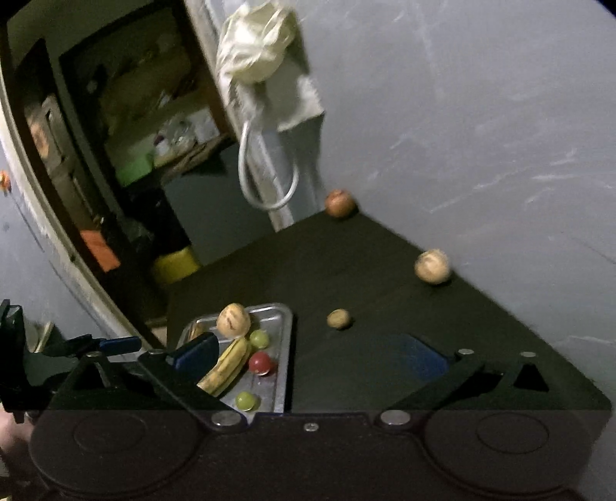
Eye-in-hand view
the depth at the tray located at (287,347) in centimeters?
From where the picture was taken, the tray located at (287,347) is about 38.4 cm away.
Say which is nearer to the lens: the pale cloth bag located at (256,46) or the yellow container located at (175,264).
Between the pale cloth bag located at (256,46) and the yellow container located at (175,264), the one closer to the camera is the pale cloth bag.
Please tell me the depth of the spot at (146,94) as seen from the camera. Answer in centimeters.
The distance from the camera to the spot at (146,94) is 153.0 cm.
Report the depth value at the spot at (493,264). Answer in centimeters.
Along the camera's viewing axis, the spot at (493,264) is 32.8 cm out.
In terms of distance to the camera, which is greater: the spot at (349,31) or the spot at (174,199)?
Looking at the spot at (349,31) and the spot at (174,199), the one further back is the spot at (174,199).
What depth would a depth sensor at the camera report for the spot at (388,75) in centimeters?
The depth at the spot at (388,75) is 32.9 cm.
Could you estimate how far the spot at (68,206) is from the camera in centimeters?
The spot at (68,206) is at a depth of 119.5 cm.
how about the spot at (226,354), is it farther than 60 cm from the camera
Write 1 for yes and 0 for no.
0
